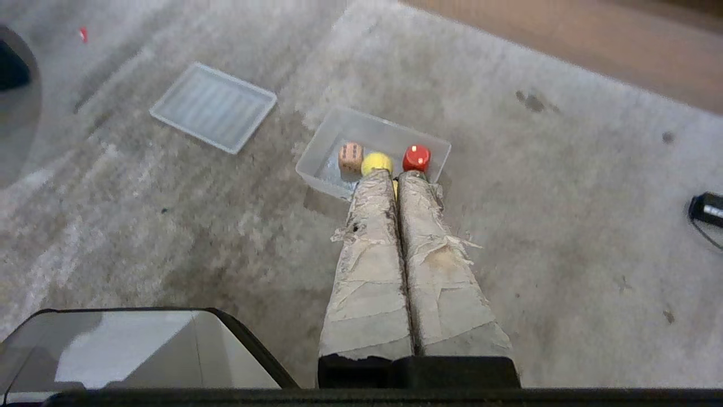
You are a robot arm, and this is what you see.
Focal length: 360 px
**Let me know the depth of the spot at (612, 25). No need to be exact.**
about 0.91 metres

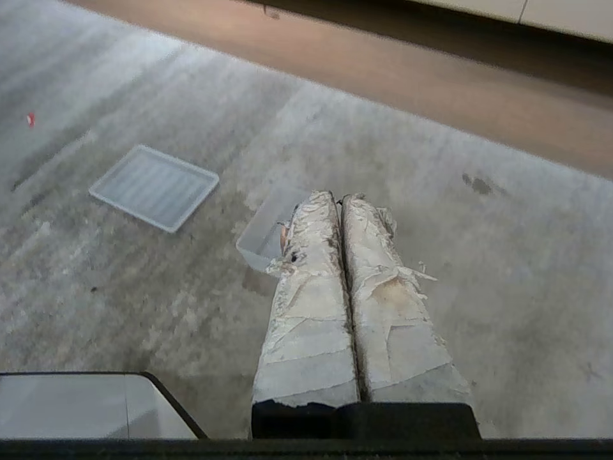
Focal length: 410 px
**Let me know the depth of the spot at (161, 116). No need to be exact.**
about 1.13 metres

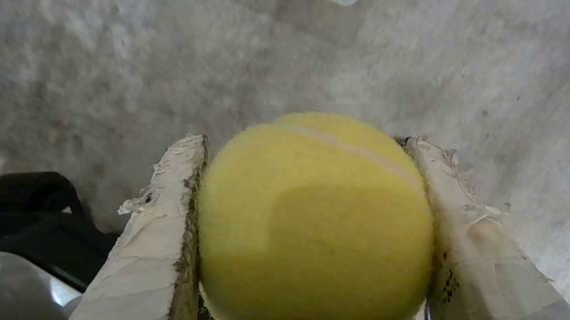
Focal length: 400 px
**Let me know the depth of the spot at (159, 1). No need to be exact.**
about 0.47 metres

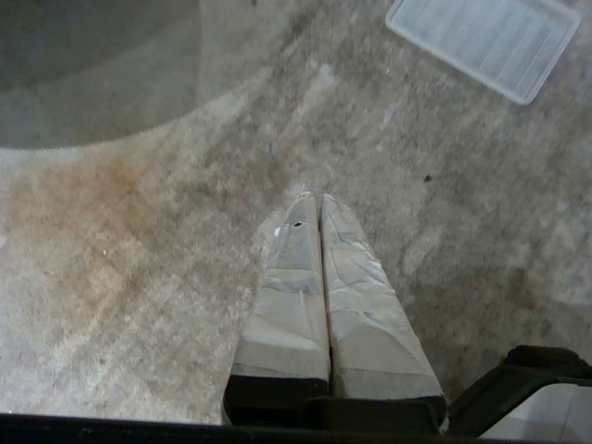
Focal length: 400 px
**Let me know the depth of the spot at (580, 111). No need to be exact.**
about 0.65 metres

